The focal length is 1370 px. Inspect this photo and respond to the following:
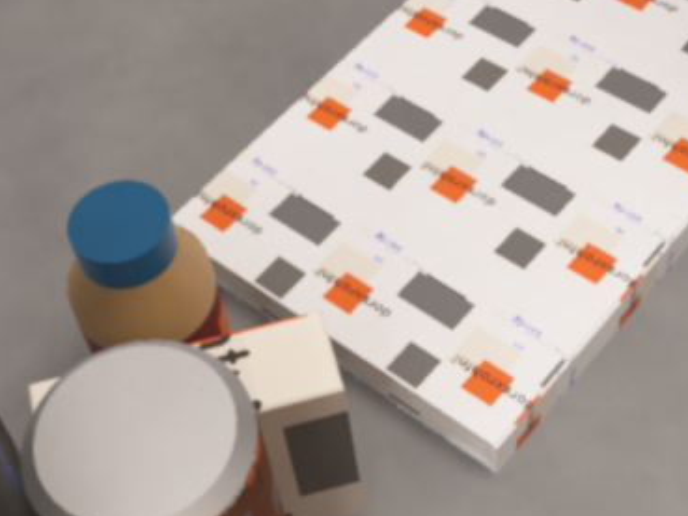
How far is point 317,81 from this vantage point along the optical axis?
0.541m

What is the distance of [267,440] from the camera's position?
0.380m

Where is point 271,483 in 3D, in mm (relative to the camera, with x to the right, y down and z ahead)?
(-17, 52, 318)

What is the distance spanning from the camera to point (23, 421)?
460 mm

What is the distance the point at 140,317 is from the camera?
39.7cm

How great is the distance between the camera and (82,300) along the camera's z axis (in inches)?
15.82

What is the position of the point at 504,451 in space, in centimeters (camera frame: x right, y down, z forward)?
(5.0, 6.0, 42.7)

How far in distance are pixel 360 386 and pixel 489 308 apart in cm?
5.0

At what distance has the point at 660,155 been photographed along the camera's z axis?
1.576 feet

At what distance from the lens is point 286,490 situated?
405 mm

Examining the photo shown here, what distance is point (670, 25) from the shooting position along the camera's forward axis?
517 mm

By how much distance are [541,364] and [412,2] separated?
0.172 meters

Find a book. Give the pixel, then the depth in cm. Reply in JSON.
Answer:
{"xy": [508, 170], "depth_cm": 48.3}
